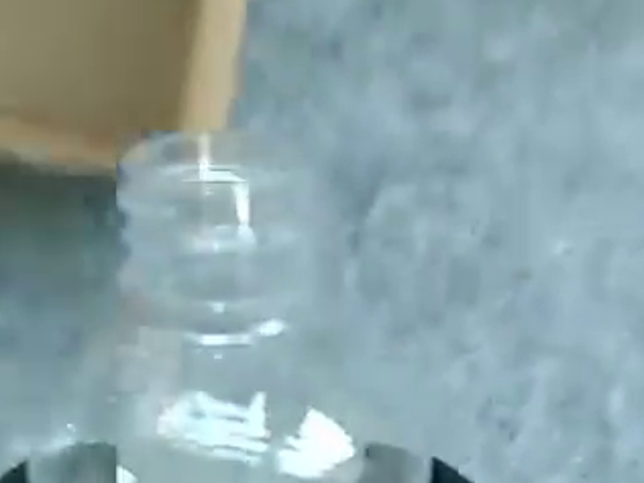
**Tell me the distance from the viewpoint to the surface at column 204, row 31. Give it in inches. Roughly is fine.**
5 in

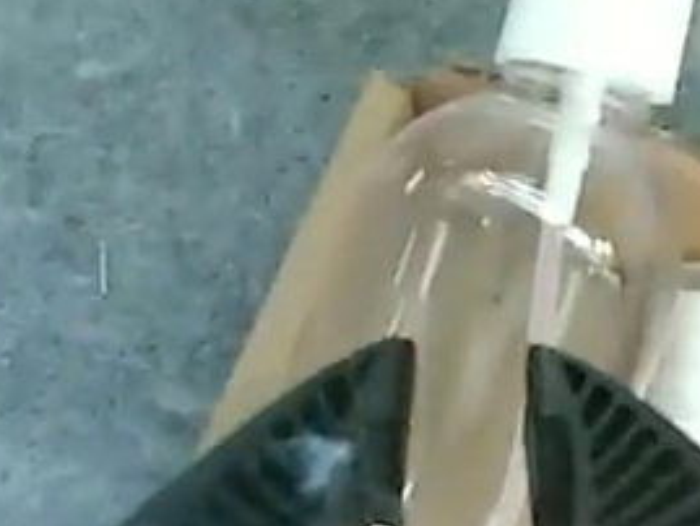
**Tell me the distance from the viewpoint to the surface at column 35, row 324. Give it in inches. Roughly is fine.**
7 in

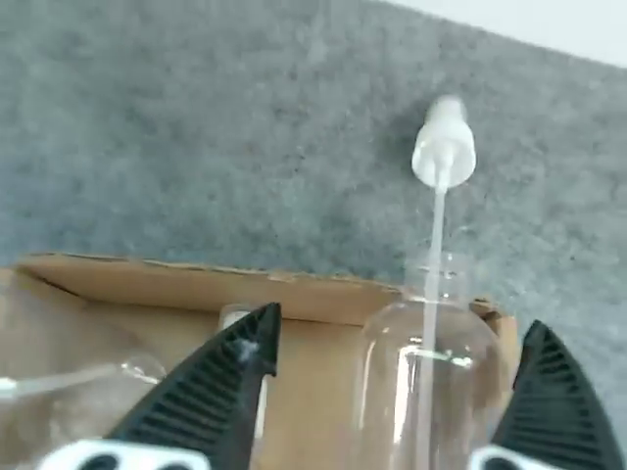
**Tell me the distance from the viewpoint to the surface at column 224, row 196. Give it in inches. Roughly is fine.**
7 in

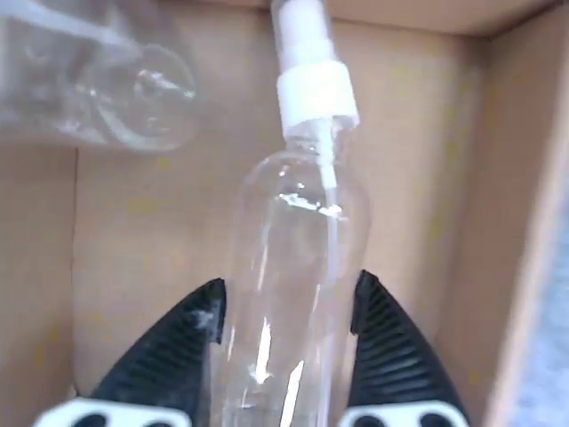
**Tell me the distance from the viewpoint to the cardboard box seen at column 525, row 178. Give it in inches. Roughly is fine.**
4 in

